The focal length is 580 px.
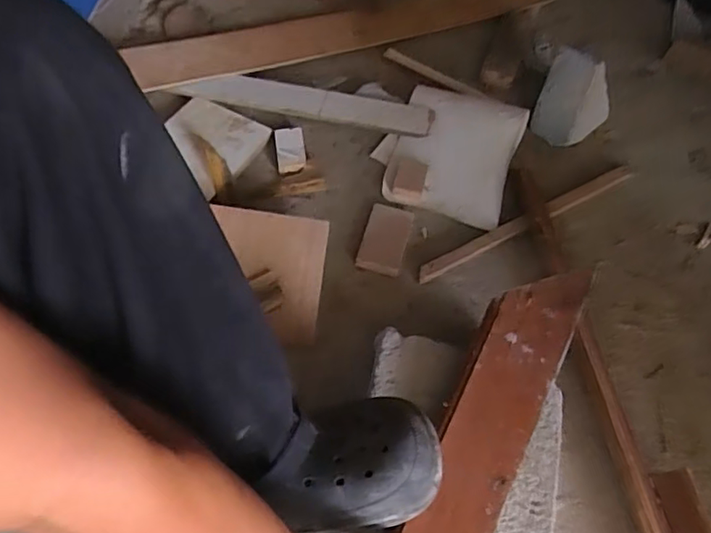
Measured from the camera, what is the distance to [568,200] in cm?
82.9

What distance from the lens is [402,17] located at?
1.008 m

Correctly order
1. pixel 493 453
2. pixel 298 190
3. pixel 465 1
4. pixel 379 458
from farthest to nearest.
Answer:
pixel 465 1 > pixel 298 190 > pixel 493 453 > pixel 379 458

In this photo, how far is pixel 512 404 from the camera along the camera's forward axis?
563mm

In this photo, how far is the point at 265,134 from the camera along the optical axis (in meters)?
0.848

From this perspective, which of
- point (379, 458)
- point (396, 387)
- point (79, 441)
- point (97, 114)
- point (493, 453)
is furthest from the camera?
point (396, 387)

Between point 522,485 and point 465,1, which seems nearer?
point 522,485

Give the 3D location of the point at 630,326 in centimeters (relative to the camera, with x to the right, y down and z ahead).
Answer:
(35.4, 7.8, 74.7)

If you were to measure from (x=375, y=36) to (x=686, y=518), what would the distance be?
811 mm

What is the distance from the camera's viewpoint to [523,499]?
1.850 ft

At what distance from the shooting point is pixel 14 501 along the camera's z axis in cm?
20.9

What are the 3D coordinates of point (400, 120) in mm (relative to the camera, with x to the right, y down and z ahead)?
(66, -215, 857)

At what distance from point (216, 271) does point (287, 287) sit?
0.373m

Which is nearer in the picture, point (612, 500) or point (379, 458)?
point (379, 458)

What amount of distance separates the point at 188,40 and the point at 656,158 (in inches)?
29.43

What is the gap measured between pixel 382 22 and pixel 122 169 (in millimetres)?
819

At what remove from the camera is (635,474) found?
60.4 centimetres

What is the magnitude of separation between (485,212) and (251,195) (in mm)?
325

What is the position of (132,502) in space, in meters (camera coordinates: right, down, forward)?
(-0.089, 0.094, 0.233)

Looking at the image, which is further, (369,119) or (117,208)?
(369,119)

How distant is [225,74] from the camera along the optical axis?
878mm

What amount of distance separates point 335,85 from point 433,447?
63.0cm

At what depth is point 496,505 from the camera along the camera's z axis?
21.08 inches
